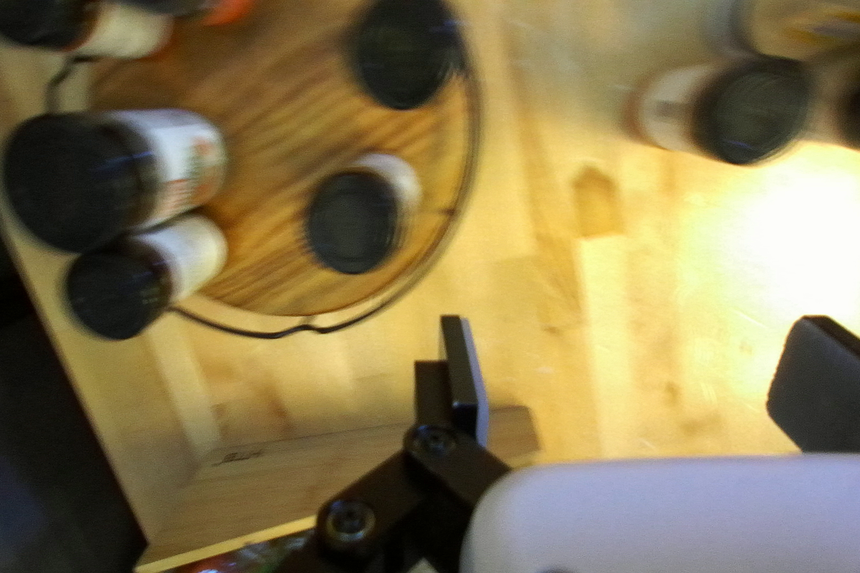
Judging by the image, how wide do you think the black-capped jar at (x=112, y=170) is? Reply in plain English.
Probably around 5.3 cm.
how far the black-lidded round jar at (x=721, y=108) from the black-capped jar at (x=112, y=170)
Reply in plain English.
Somewhere around 24.9 cm.
